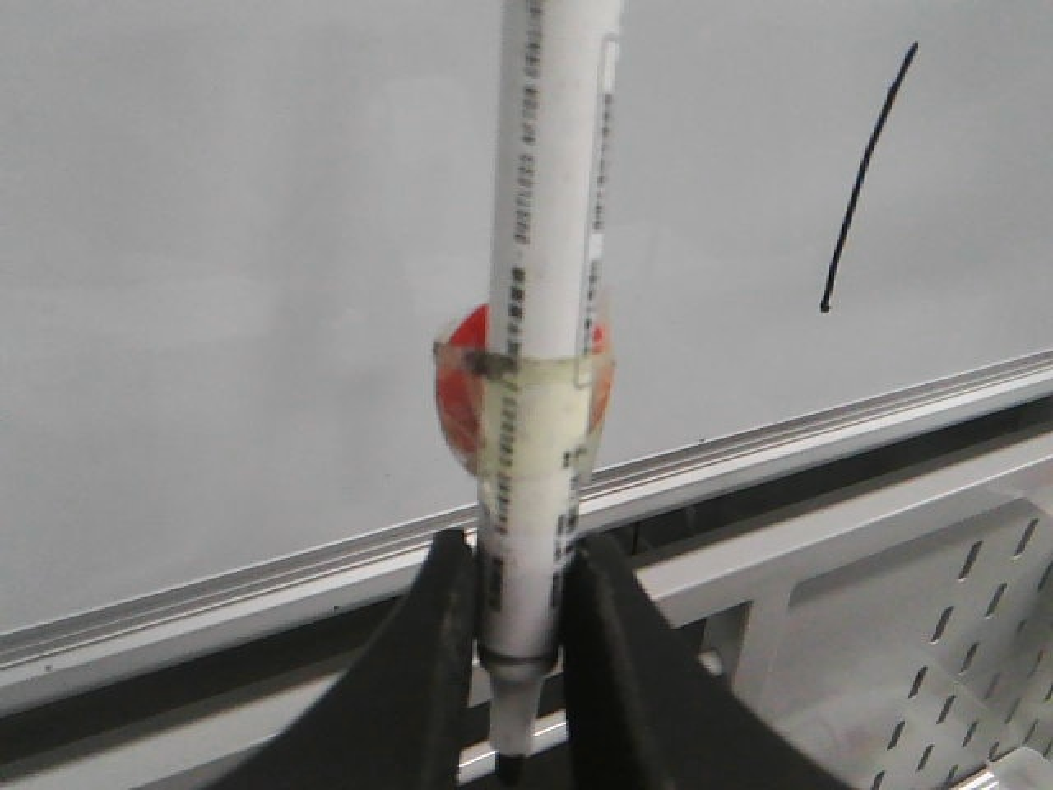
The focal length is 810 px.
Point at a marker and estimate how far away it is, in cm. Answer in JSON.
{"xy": [561, 45], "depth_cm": 9.2}
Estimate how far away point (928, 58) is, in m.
0.210
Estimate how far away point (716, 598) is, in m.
0.268
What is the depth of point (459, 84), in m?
0.160
